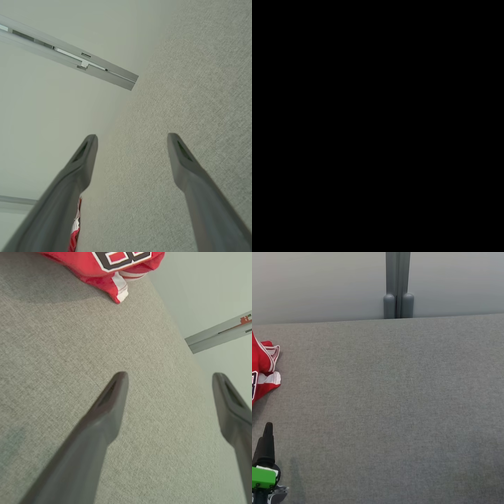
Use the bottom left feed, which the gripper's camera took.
Input: Let me know the depth of point (x=56, y=314). (in centimetres)
Output: 19.3
Input: Estimate the distance between the camera and point (x=101, y=386). (in centimetres)
Output: 20.7
Input: Find the depth of point (x=118, y=483). (in centimetres)
Output: 19.4
